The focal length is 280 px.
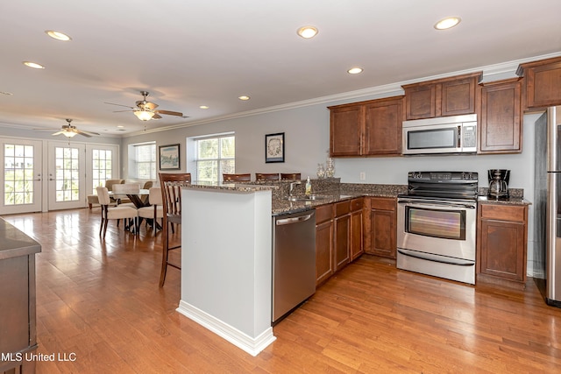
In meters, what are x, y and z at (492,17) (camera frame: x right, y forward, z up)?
(1.65, 2.20, 1.33)

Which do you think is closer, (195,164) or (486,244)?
(486,244)

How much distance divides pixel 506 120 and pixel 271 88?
2867 mm

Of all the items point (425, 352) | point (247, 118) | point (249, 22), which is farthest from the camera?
point (247, 118)

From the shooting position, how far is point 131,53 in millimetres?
2887

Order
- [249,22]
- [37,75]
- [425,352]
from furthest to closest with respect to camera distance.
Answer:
[37,75]
[249,22]
[425,352]

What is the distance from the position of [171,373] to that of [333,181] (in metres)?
3.19

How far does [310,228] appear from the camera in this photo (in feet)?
7.93

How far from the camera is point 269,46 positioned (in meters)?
2.74

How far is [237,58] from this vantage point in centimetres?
302

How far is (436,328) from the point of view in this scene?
2088mm

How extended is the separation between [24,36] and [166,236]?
219 centimetres

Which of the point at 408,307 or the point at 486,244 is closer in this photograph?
the point at 408,307

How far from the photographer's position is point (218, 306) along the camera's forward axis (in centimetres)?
206

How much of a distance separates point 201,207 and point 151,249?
97.6 inches

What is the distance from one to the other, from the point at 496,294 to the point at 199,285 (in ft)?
9.00

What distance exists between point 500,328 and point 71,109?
7.09 m

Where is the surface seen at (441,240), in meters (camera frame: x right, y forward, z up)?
(1.76, 3.08, -0.59)

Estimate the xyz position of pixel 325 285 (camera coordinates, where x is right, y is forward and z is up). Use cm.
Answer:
(46, 290, -101)

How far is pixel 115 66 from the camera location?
321 cm

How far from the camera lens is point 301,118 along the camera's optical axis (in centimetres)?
491

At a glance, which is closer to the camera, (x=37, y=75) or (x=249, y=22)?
(x=249, y=22)

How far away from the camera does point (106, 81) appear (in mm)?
3725
